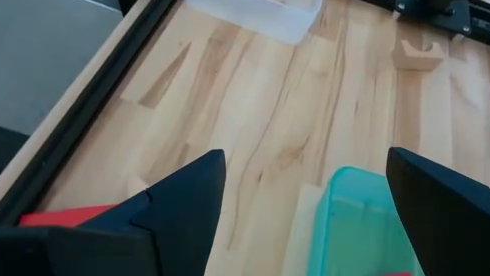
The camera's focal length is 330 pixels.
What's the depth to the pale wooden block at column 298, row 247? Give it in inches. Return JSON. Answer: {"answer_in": 12.3}
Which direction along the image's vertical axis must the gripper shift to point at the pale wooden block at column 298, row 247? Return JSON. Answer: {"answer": "down"}
